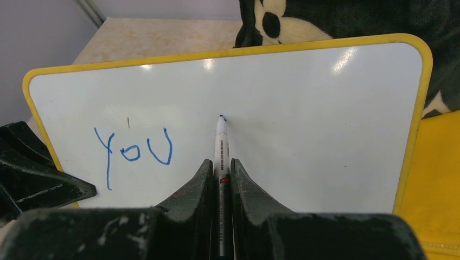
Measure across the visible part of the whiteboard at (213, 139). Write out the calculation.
Actual span ≈ 34.8 cm
Opposite edges: (52, 154), (419, 121)
Apparent span = √((419 - 52)² + (154 - 121)²) = 368 px
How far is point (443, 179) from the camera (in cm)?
27.8
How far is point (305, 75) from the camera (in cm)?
17.9
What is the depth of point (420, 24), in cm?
20.7
